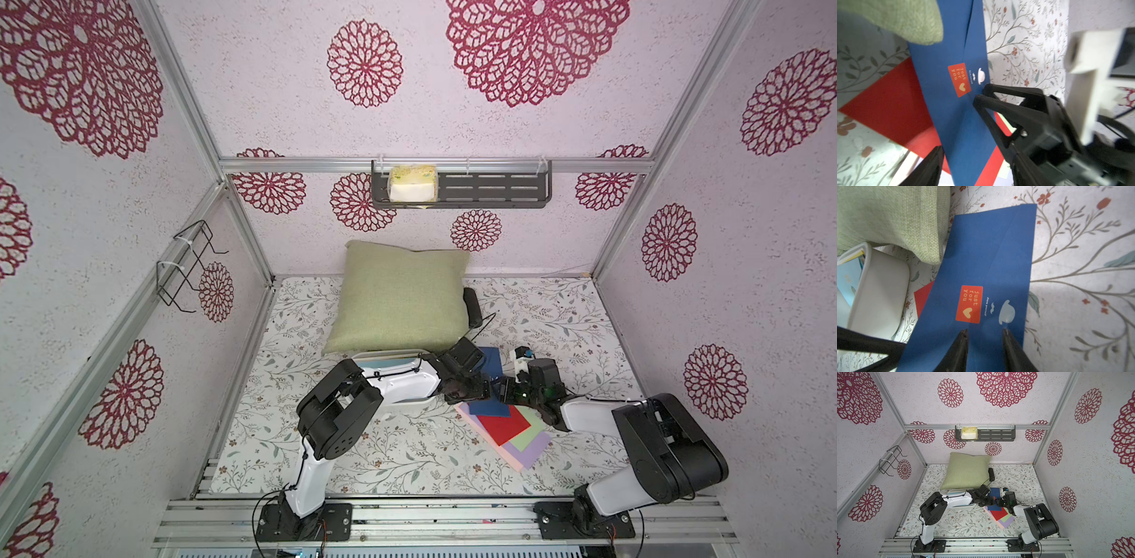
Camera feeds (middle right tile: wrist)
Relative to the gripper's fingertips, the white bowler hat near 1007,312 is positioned 0.8 inches right, 0.5 inches up and 0.6 inches forward.
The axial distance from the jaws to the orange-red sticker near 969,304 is 1.4 inches.
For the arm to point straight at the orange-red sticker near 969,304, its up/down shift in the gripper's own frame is 0.2 inches up.
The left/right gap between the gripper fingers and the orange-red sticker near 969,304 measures 0.7 inches left.
